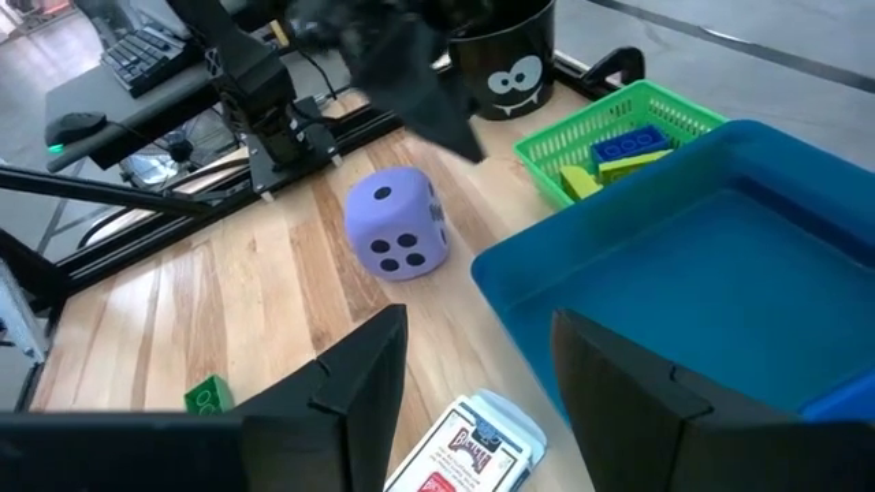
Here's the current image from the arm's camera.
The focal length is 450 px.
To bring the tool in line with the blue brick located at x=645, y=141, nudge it right.
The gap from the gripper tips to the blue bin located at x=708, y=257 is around thirty-one centimetres.
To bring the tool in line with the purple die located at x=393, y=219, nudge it left.
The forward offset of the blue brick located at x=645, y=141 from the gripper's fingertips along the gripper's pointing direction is thirty-four centimetres.
